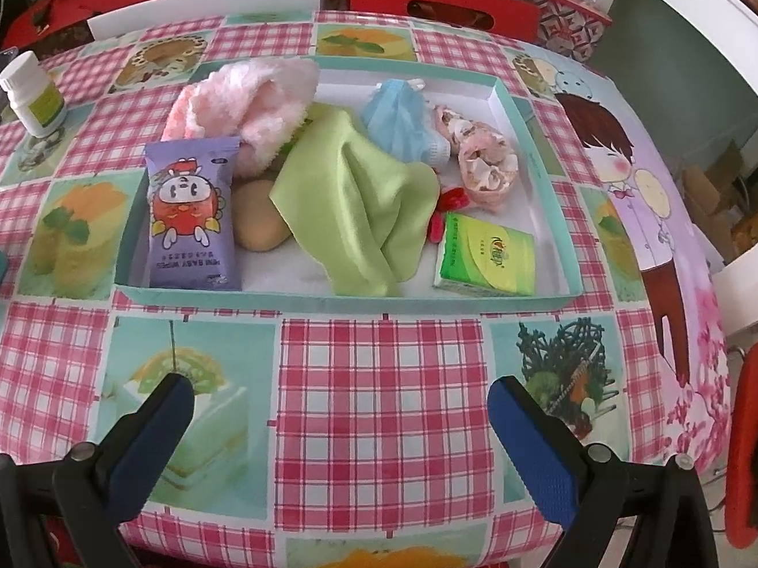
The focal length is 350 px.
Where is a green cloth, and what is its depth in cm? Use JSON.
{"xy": [358, 208], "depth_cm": 19.8}
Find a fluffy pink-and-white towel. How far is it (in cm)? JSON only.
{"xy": [256, 99], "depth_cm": 19.5}
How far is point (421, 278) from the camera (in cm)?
21.9
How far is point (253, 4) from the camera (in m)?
0.403
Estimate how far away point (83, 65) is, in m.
0.342
